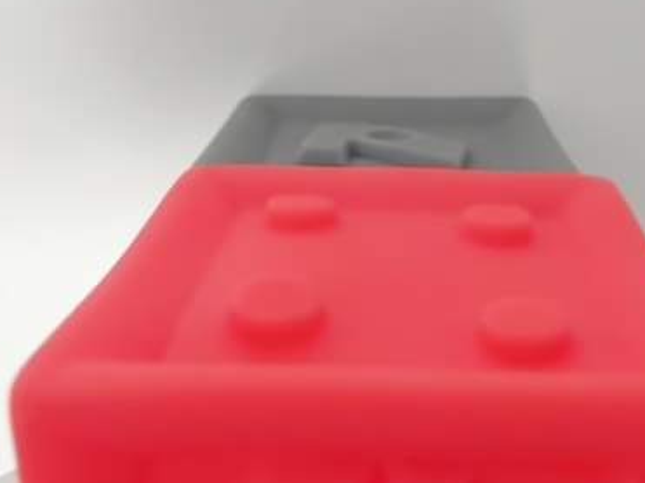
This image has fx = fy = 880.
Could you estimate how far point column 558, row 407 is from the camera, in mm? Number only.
65
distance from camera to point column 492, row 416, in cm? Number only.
6.5
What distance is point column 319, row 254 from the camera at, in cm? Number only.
8.5
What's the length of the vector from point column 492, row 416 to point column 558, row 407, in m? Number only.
0.005
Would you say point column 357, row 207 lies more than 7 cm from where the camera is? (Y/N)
Y.
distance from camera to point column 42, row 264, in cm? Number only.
18.2
